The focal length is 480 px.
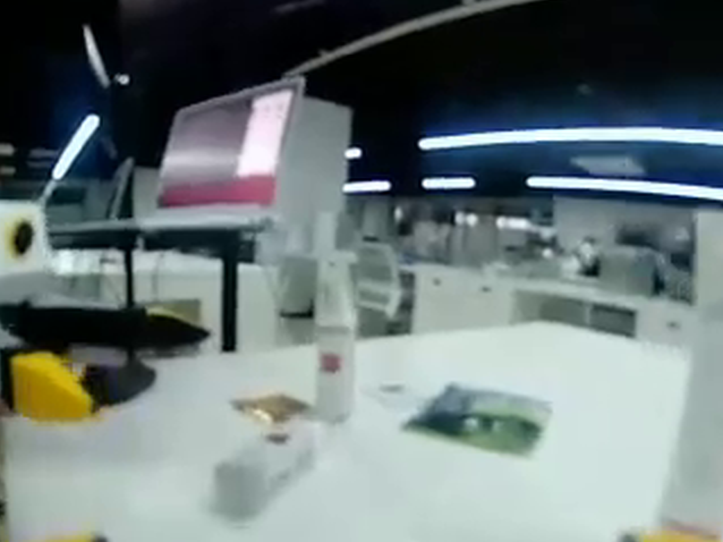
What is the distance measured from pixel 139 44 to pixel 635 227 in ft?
17.540

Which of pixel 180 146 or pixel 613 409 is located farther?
pixel 180 146

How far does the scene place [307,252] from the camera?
4560 mm

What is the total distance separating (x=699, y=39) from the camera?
2486 mm

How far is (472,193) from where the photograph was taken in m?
5.436

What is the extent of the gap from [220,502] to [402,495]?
0.370 ft

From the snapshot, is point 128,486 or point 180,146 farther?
point 180,146

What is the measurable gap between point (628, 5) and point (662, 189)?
110.84 inches

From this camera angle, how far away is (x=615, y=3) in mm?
2542

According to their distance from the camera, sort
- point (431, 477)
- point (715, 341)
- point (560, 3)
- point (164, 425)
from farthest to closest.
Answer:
point (560, 3) → point (164, 425) → point (431, 477) → point (715, 341)

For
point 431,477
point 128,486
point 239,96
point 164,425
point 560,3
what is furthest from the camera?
point 560,3

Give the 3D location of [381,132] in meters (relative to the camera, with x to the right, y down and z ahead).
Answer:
(0.243, -1.700, 5.640)

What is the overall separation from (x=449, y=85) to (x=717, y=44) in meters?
2.698

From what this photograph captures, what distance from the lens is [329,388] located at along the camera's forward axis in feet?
1.283

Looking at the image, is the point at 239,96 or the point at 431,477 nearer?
the point at 431,477

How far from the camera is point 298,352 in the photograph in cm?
64.2

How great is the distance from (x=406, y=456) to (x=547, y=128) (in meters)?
5.146

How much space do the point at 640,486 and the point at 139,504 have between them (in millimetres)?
342

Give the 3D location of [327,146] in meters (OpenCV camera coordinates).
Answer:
(-0.372, -1.382, 5.109)

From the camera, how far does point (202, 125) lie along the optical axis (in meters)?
0.869

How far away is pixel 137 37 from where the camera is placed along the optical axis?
85.0 centimetres

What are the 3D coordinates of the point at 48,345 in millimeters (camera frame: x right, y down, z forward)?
(-214, 44, 270)

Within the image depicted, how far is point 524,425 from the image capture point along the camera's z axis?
40.2cm
